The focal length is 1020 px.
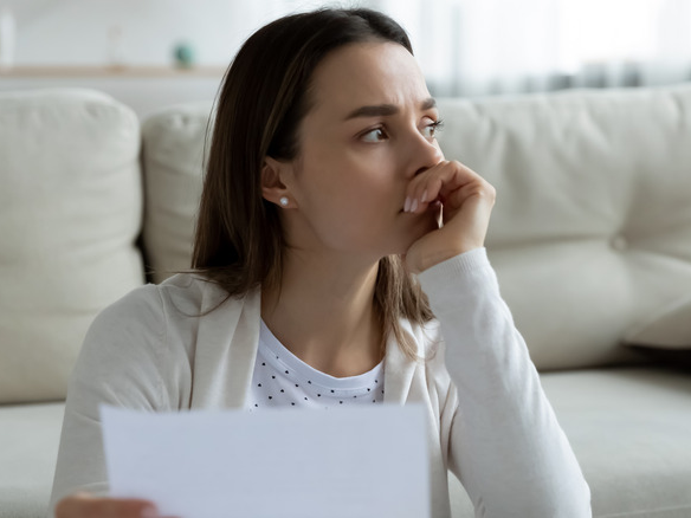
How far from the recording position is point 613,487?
139 centimetres

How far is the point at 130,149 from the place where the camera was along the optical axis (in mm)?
1864

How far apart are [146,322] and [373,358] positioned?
28 centimetres

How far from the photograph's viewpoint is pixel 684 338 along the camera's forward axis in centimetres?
185

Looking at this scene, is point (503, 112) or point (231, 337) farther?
point (503, 112)

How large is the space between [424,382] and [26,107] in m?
1.00

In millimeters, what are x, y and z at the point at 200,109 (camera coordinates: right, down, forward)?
(-276, -285, 1946)

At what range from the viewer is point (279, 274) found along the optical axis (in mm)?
1194

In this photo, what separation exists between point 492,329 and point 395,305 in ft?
0.79

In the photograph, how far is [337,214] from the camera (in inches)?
43.3

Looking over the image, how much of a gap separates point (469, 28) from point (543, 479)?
286cm

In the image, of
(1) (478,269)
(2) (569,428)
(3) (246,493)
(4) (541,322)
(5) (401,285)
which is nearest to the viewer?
(3) (246,493)

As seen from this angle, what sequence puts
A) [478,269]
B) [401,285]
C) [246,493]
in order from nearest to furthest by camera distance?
[246,493], [478,269], [401,285]

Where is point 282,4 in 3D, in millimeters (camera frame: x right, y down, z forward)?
(-227, -916, 3668)

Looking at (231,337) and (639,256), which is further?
(639,256)

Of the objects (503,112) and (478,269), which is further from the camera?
(503,112)

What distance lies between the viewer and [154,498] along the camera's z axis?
66cm

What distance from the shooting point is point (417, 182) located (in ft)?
3.55

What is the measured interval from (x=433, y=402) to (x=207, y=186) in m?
0.37

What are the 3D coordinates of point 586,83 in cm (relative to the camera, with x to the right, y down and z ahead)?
(88, -65, 373)

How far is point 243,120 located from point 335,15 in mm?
160

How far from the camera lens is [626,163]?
2.00 metres

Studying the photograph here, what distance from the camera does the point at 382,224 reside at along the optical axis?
3.61 feet
